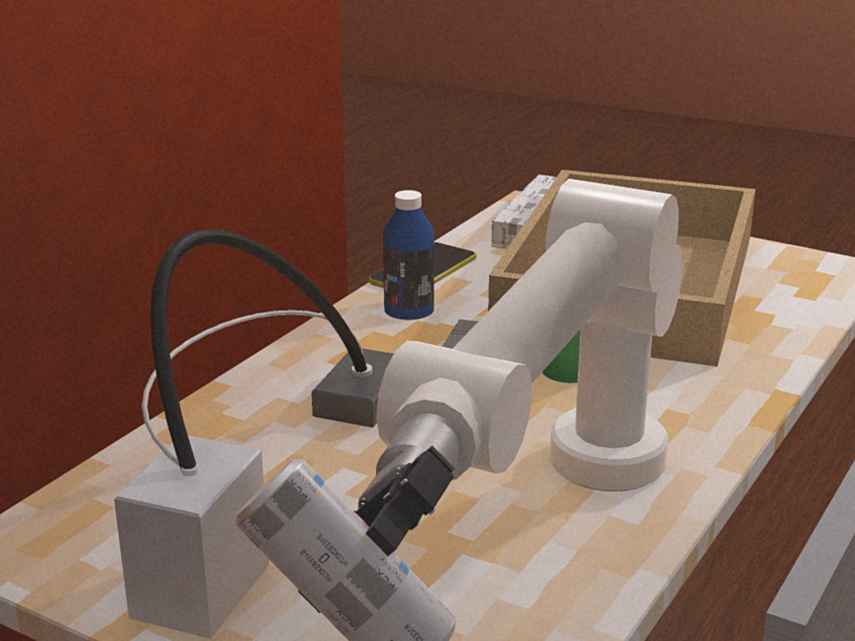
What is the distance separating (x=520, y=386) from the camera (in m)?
0.969

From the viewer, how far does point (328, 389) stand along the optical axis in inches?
51.34

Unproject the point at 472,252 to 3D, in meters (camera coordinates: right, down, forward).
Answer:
(0.059, -0.089, 1.690)

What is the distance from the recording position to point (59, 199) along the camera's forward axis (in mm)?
1571

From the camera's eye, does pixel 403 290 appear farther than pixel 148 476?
Yes

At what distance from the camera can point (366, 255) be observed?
376.2 centimetres

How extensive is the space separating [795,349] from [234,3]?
34.60 inches

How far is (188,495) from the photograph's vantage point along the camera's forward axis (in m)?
0.979

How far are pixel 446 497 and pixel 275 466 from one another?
170mm

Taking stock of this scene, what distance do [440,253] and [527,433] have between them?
45.3 cm

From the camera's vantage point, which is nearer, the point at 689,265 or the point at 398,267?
the point at 398,267

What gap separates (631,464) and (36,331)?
78.8 centimetres

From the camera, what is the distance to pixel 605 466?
1179mm

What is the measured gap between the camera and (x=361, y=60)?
5.555 m

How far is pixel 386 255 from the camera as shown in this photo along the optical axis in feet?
4.931

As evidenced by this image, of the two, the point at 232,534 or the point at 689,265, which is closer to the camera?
the point at 232,534

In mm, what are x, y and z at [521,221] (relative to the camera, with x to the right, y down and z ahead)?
(124, -131, 1708)
